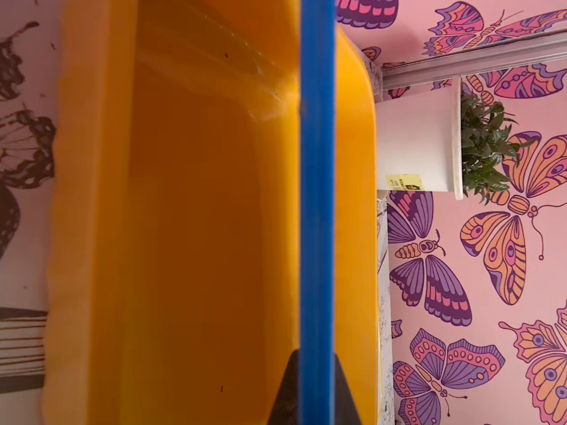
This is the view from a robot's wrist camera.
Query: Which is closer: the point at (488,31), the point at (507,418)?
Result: The point at (488,31)
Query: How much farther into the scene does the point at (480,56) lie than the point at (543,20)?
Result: About 9.4 centimetres
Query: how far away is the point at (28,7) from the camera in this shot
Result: About 12.6 centimetres
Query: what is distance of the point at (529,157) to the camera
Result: About 50.1 centimetres
